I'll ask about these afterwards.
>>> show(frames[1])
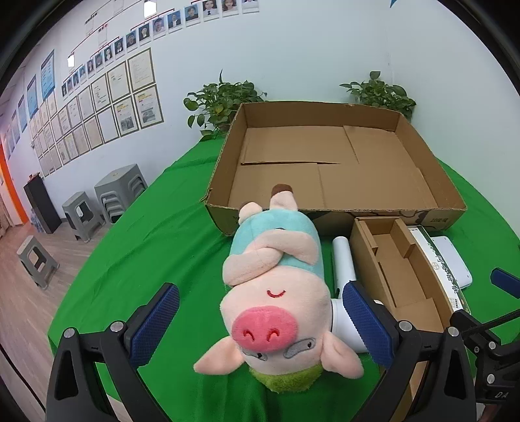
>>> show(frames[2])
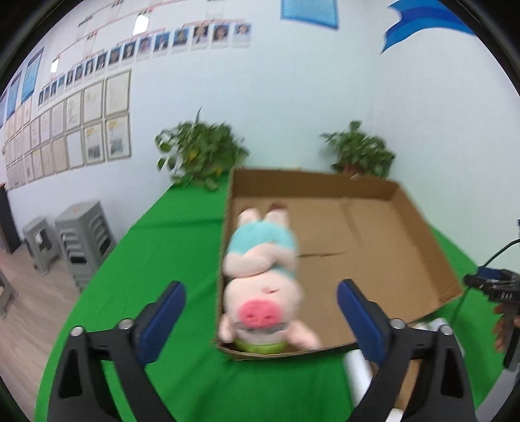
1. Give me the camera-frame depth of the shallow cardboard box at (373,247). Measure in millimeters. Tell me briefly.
Its depth is about 408 mm.
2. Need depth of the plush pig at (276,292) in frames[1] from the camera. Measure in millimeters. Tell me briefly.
Somewhere near 143 mm.
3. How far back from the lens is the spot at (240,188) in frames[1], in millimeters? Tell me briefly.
Roughly 398 mm from the viewpoint.
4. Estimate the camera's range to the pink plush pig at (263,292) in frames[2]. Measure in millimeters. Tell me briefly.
Approximately 235 mm.
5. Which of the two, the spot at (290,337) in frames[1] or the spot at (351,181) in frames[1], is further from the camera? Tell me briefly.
The spot at (351,181) in frames[1], by depth.
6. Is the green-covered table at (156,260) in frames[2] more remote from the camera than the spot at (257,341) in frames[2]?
Yes
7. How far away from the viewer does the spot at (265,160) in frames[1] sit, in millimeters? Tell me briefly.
Looks like 444 mm.
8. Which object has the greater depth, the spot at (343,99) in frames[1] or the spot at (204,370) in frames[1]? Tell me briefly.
That would be the spot at (343,99) in frames[1].
